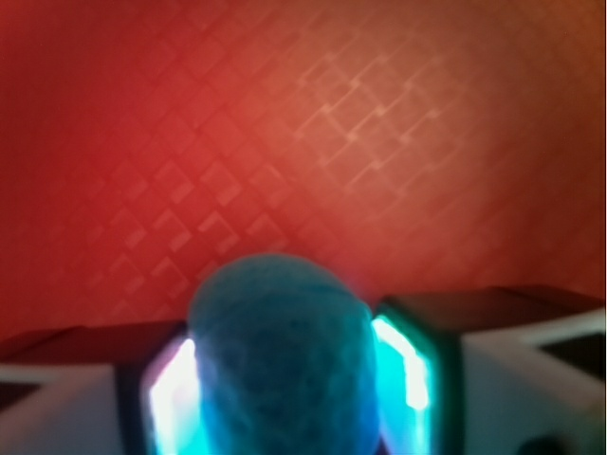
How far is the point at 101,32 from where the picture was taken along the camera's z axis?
0.262 feet

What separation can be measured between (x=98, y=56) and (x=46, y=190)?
0.130 feet

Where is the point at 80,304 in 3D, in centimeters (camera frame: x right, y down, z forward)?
(-5.8, 2.0, 8.4)

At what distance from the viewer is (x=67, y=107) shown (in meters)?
0.082

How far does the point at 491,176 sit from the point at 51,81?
0.397 ft

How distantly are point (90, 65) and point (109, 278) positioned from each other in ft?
0.192

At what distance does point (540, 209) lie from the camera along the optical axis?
0.246ft

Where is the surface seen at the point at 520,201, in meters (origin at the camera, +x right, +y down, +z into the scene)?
(0.058, -0.008, 0.075)

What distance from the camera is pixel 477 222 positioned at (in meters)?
0.076

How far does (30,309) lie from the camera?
85 mm

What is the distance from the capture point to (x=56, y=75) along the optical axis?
0.081 metres

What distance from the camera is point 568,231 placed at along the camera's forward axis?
0.245 ft

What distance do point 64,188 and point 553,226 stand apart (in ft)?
0.427

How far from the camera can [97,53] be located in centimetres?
8.0

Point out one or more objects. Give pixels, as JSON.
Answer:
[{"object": "ball", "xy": [280, 360]}]
